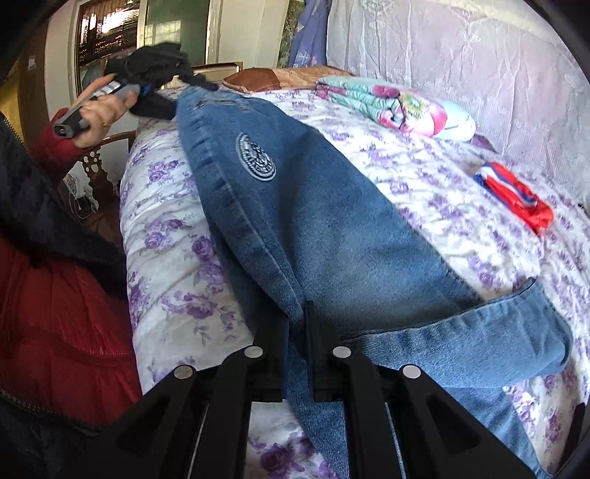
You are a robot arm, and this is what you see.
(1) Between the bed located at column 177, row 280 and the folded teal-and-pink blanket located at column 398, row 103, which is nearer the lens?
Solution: The bed is nearer.
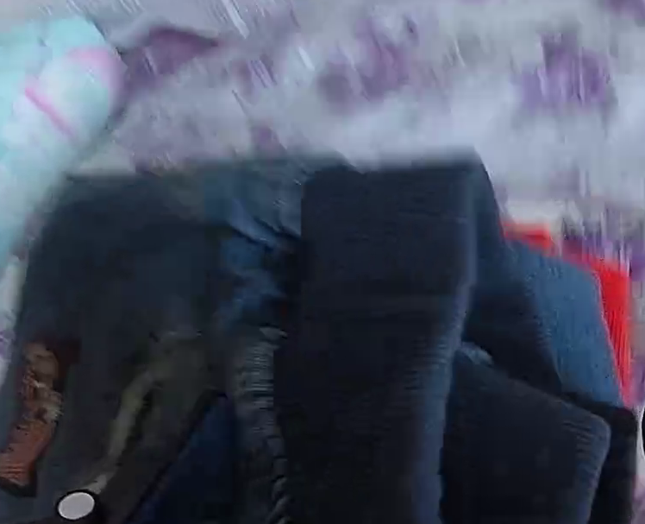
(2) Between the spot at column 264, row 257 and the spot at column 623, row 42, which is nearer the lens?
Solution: The spot at column 264, row 257 is nearer.
